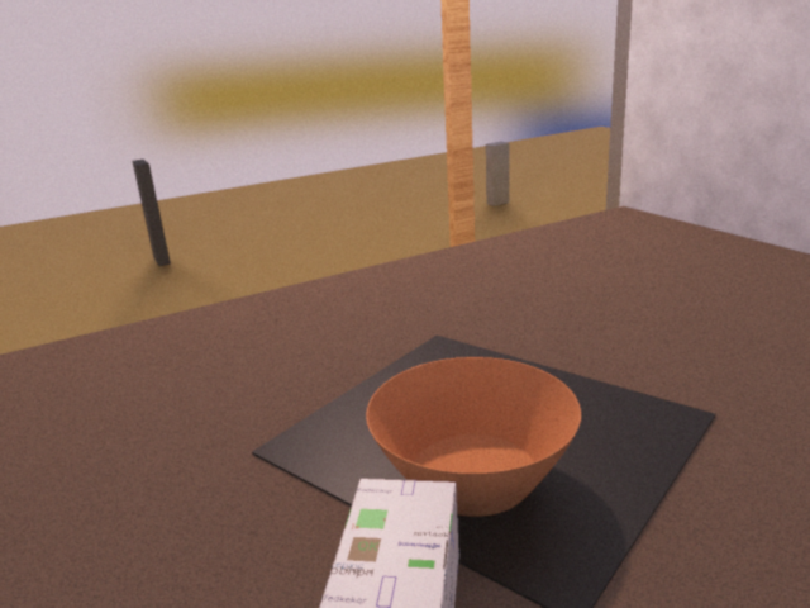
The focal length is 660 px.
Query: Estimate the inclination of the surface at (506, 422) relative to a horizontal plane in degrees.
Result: 59
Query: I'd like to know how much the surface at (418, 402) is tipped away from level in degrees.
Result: 62
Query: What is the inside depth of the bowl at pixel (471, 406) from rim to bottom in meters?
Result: 0.062
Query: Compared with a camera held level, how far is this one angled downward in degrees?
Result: 23
